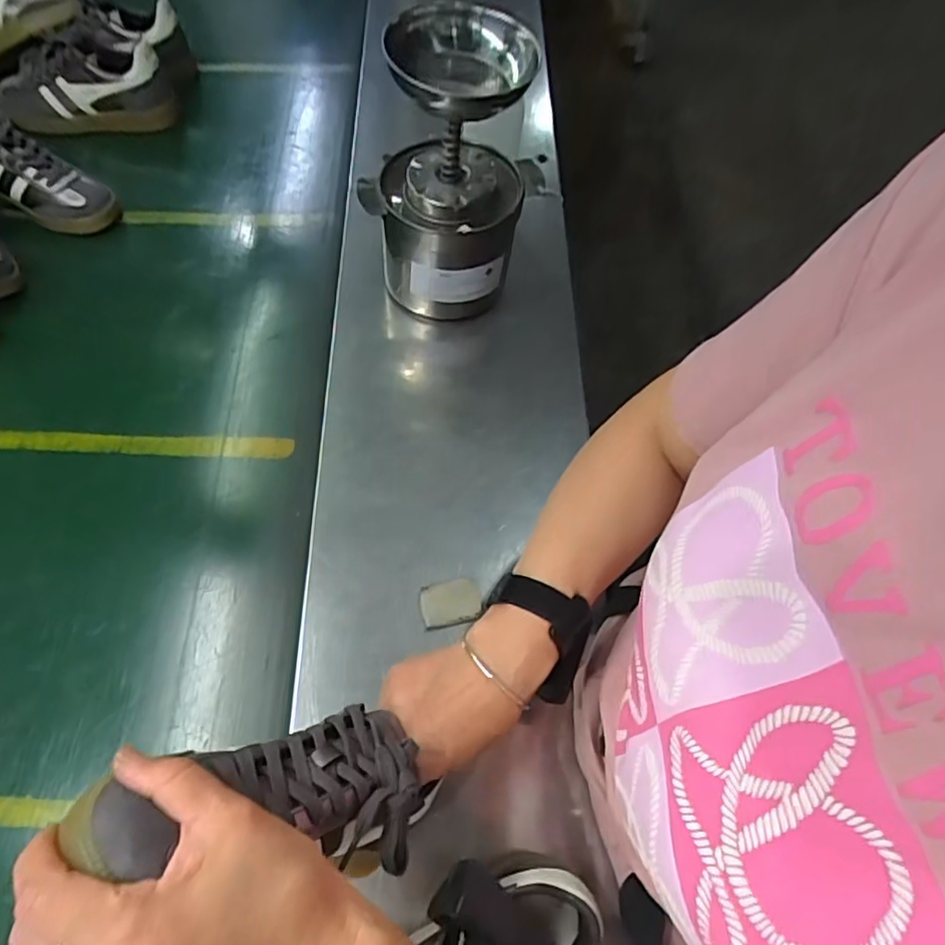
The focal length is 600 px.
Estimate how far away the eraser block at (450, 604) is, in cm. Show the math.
Opposite edges: (420, 609), (482, 596)
Actual size ≈ 5.6 cm
Size in pixels = √((482 - 420)² + (609 - 596)²) = 63 px
Distance = focal length · actual size / size in pixels = 600 · 5.6 / 63 = 53.3 cm
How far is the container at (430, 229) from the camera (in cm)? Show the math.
Opposite edges: (440, 140), (440, 321)
Actual size ≈ 19.4 cm
Size in pixels = 321 - 140 = 181 px
Distance = focal length · actual size / size in pixels = 600 · 19.4 / 181 = 64.3 cm
